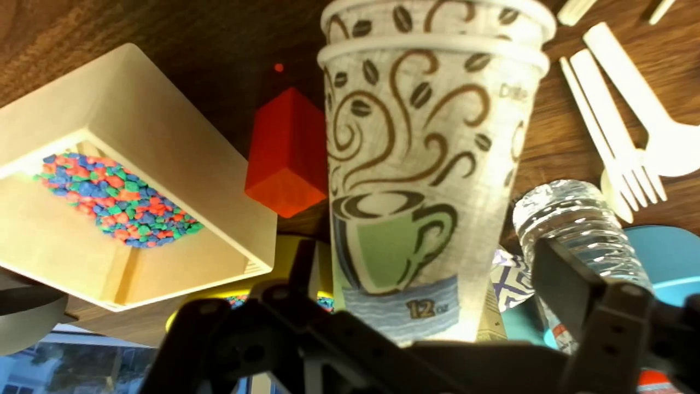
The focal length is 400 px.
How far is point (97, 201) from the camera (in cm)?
25.9
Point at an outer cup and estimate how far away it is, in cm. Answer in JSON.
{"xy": [431, 92], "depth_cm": 11.0}
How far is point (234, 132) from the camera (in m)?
0.235
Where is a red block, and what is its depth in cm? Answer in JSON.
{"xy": [287, 160], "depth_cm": 17.5}
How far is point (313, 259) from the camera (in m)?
0.138
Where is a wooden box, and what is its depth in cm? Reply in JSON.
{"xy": [110, 110], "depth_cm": 16.3}
